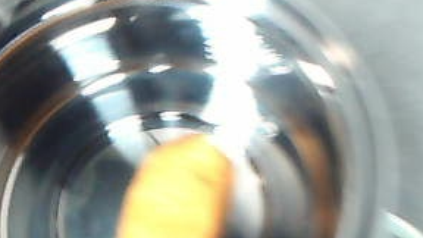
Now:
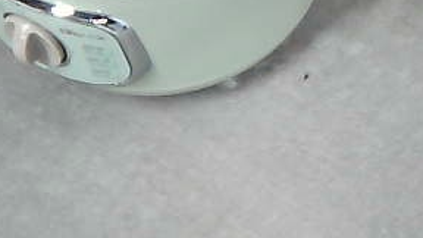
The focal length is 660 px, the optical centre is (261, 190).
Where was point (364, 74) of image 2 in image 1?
out of view
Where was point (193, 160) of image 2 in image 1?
out of view
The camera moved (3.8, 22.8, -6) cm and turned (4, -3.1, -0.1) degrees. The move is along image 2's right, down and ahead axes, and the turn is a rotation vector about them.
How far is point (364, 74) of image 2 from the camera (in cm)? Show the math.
Same point in image 1: out of view, so can't triangulate
Depth ≈ 47.5 cm
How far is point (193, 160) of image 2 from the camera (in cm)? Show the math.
Same point in image 1: out of view, so can't triangulate
Depth ≈ 45.6 cm
